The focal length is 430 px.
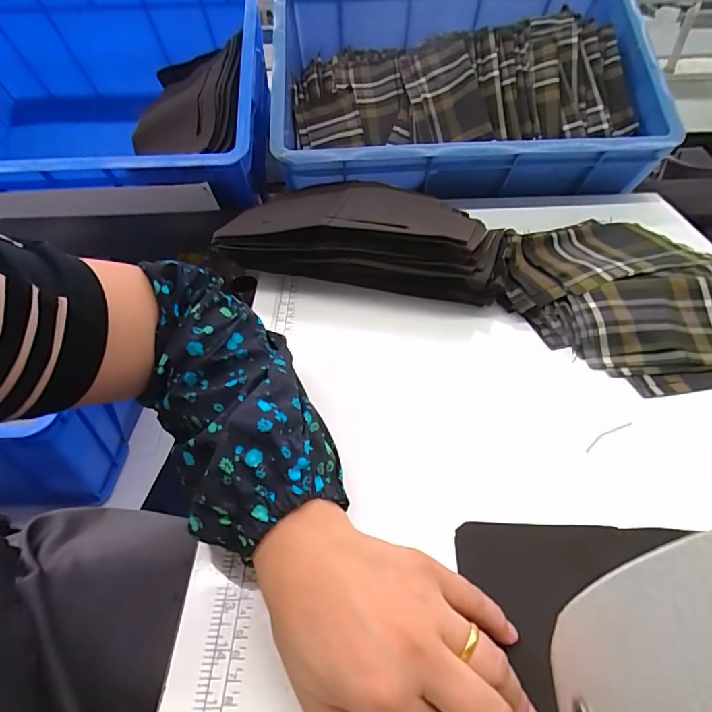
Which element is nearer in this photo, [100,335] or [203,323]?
[100,335]

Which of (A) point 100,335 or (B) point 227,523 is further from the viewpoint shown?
(A) point 100,335

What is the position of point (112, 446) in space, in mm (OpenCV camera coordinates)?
(-390, 145, 684)

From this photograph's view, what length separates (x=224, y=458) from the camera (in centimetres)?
23.7

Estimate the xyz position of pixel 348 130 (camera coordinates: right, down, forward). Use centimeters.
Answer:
(-1.0, -32.8, 62.1)

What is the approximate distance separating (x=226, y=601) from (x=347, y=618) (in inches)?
3.84

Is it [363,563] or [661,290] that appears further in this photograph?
[661,290]

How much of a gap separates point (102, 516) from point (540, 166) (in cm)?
69.2

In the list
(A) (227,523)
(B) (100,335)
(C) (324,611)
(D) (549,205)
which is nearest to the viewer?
(C) (324,611)

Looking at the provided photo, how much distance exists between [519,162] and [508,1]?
0.359 m

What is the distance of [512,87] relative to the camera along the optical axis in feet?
2.045

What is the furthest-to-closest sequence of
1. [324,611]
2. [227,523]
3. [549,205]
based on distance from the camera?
[549,205]
[227,523]
[324,611]

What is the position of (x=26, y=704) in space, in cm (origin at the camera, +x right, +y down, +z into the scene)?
(-23.6, 24.9, 30.6)

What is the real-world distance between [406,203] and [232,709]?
1.631ft

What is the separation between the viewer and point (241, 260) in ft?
1.470

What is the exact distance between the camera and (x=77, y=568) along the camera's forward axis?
38.5 centimetres

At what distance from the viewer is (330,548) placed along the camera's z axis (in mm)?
228

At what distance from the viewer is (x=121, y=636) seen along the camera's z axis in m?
0.331

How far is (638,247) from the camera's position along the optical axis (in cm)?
47.5

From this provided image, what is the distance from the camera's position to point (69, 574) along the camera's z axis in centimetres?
38.2

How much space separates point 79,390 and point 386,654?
9.57 inches

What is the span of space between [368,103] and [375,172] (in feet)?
0.455

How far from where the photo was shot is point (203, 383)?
29.2cm
